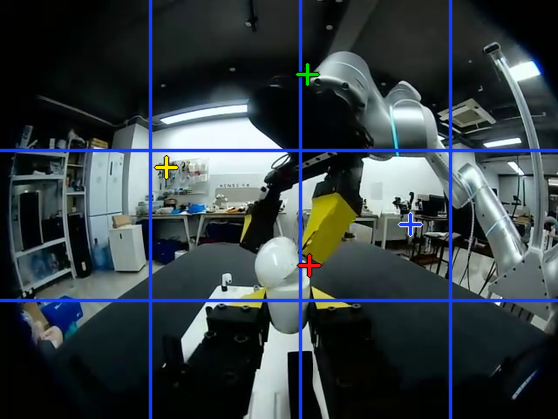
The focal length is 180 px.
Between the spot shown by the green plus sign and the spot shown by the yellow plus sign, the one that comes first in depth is the spot shown by the green plus sign.
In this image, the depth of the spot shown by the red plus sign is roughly 0.47 m.
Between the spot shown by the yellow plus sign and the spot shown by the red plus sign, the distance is 3.64 m.
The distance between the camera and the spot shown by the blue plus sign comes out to 3.23 m.
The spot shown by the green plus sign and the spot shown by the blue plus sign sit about 3.46 m from each other.
